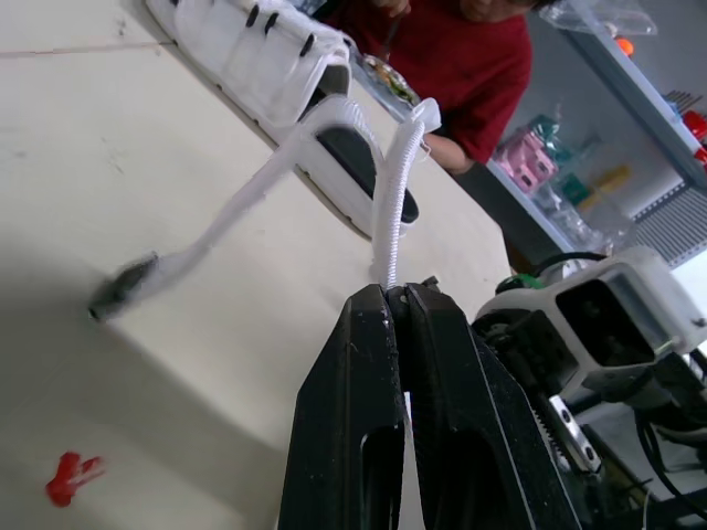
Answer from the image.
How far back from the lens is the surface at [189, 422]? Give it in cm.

about 13.5 centimeters

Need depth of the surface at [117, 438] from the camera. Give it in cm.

about 11.7 centimeters

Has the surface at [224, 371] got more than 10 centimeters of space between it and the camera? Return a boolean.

true

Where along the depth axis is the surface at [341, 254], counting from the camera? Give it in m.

about 0.273 meters

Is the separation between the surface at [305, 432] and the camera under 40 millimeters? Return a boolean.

false

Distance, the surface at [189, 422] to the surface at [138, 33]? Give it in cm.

about 24.1 centimeters

